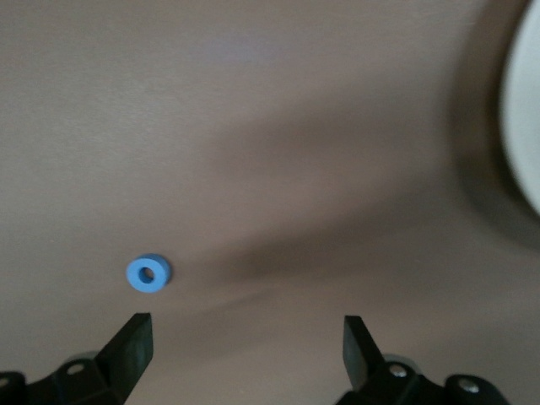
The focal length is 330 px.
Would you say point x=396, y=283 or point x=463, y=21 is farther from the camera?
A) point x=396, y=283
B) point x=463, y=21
A) point x=396, y=283
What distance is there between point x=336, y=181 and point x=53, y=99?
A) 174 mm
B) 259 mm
A) 174 mm
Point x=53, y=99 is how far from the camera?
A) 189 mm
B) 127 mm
A) 189 mm
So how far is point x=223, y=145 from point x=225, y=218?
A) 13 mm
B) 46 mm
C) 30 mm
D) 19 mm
B) 46 mm
